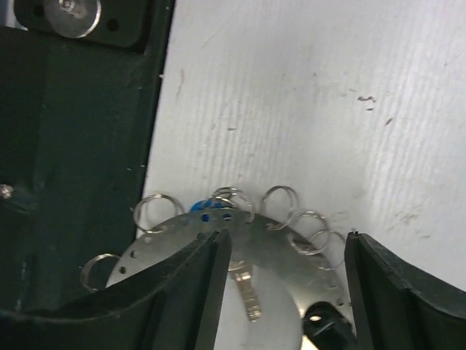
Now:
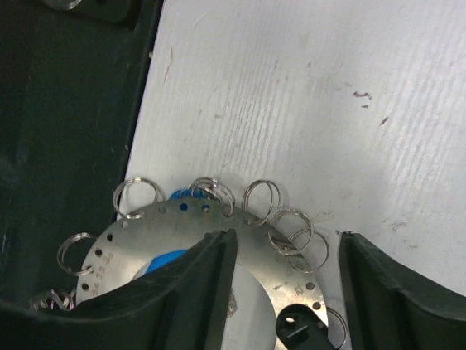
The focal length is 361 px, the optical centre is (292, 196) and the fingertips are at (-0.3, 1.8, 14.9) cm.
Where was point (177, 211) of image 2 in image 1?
[199, 222]
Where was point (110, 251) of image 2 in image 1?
[134, 268]
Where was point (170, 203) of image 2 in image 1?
[191, 215]
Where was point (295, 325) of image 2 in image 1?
[321, 323]
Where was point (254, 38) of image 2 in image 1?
[261, 53]
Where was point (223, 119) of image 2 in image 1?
[236, 132]
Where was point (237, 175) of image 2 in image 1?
[253, 183]
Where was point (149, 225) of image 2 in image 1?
[172, 238]
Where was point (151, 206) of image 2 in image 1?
[172, 220]
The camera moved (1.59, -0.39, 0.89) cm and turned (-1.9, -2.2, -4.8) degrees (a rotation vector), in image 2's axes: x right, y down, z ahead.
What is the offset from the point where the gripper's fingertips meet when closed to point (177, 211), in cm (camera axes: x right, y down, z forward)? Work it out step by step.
Match in image 1: (199, 222)
Lens distortion: small
With the camera's turn undone = (199, 222) rotated by (1.9, 2.2, 4.8) degrees = (212, 203)
Shift in x = 212 - 177 = 35 px
Pixels from centre = 212 - 292 = -80 px
Depth = (focal length × move right - pixels from centre × move ahead) / shift = (361 × 1.59 - (-80) × 0.89) / 35 = (573.99 - (-71.2)) / 35 = 645.19 / 35 = 18.4 cm
Right of the camera = (x - centre x) × depth / focal length = (177 - 292) × 18.4 / 361 = -5.9 cm
Down from the camera = (y - centre y) × depth / focal length = (211 - 196) × 18.4 / 361 = 0.8 cm
From the fingertips = (right, down, depth) - fingertips = (-5.9, 0.8, 18.4) - (-0.3, 1.8, 14.9) = (-5.6, -1.0, 3.5) cm
Is that point where the fingertips would close? no
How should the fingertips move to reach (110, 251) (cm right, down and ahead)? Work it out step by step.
Match in image 1: (134, 268)
Lens distortion: small
With the camera's turn undone = (134, 268) rotated by (1.9, 2.2, 4.8) degrees = (146, 242)
Shift in x = 146 - 110 = 36 px
Pixels from centre = 146 - 292 = -146 px
Depth = (focal length × move right - pixels from centre × move ahead) / shift = (361 × 1.59 - (-146) × 0.89) / 36 = (573.99 - (-129.94)) / 36 = 703.93 / 36 = 19.6 cm
Right of the camera = (x - centre x) × depth / focal length = (110 - 292) × 19.6 / 361 = -9.9 cm
Down from the camera = (y - centre y) × depth / focal length = (251 - 196) × 19.6 / 361 = 3.0 cm
From the fingertips = (right, down, depth) - fingertips = (-9.9, 3.0, 19.6) - (-0.3, 1.8, 14.9) = (-9.6, 1.2, 4.7) cm
Is that point where the fingertips would close? no
